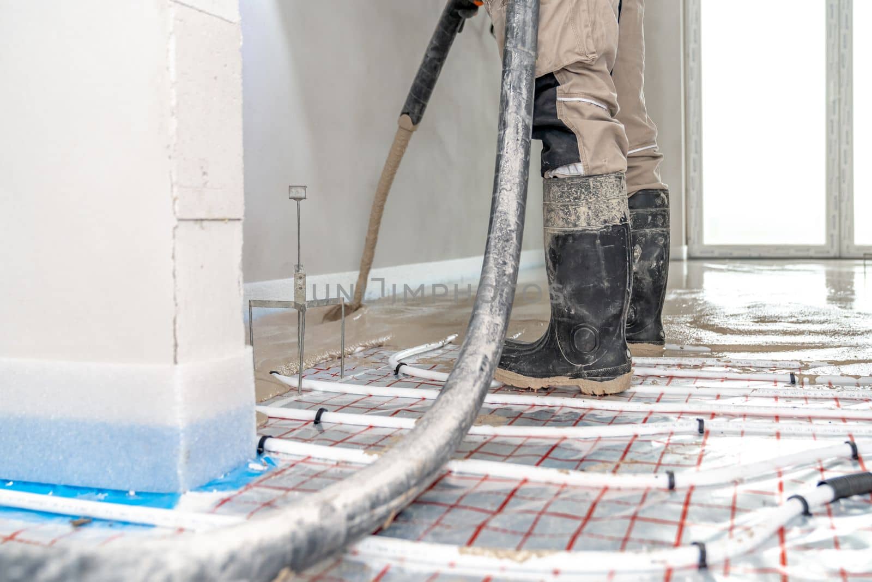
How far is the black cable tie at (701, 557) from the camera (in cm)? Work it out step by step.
Edge pixels: (697, 541), (705, 569)
Real size ≈ 2.9 cm
Size in the image = sqrt((705 - 697)^2 + (569 - 541)^2) = 29 px
Focal length ≈ 720 px
Depth = focal length * real size / size in the image = 720 * 2.9 / 29 = 72.0 cm
